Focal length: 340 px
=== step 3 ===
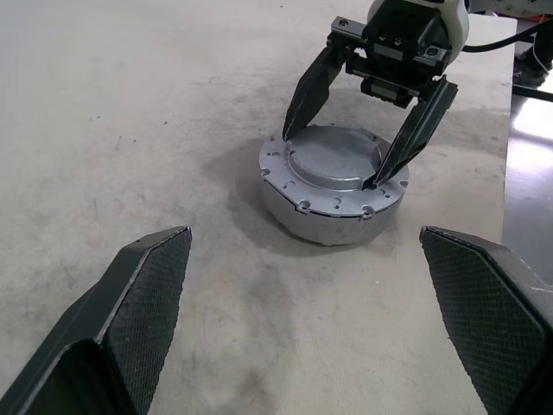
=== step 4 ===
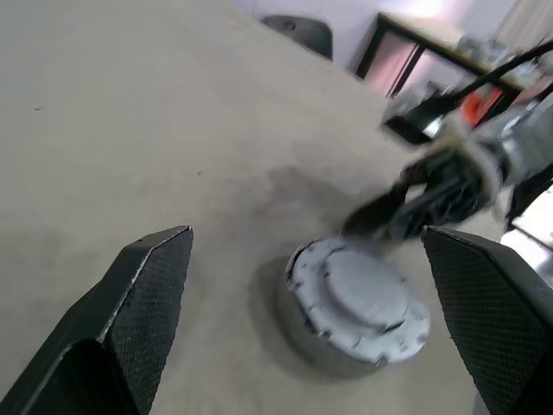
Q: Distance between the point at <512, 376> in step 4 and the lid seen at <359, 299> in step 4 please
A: 130 mm.
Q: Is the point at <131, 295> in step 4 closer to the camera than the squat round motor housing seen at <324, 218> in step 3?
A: Yep.
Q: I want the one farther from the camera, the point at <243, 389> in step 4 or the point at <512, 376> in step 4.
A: The point at <243, 389> in step 4.
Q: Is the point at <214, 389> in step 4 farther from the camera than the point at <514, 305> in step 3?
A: Yep.
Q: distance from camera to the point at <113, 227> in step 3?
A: 213 mm.
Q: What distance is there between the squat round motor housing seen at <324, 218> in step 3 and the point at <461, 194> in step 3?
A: 121 mm.
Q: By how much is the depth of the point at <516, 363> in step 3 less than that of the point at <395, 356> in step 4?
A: 120 mm.
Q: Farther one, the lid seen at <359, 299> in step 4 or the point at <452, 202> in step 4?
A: The point at <452, 202> in step 4.
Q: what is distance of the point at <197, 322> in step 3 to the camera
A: 174 mm.
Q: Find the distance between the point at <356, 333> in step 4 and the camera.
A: 184 mm.
